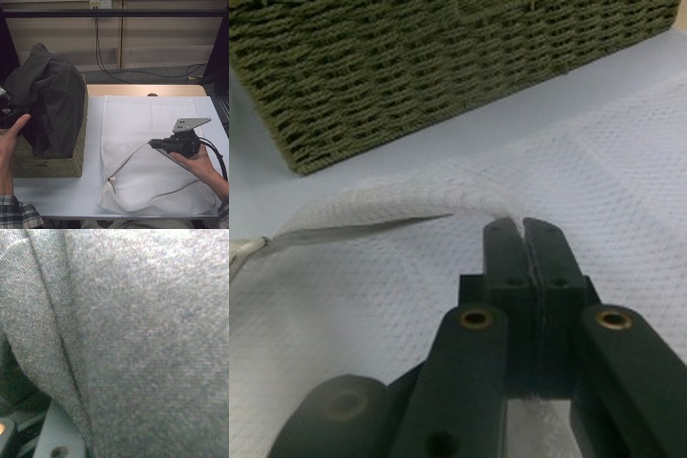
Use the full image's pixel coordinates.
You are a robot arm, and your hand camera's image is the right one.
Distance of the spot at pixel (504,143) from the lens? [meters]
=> 0.308 m.
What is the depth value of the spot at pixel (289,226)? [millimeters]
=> The camera is 275 mm from the spot at pixel (289,226).
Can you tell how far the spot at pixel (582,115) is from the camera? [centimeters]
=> About 31.5 cm.
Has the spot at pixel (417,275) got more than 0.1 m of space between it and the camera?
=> yes
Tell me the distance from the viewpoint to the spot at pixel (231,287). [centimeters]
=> It's roughly 25.2 cm from the lens.
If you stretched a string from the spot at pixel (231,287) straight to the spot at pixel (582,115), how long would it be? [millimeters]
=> ~268 mm
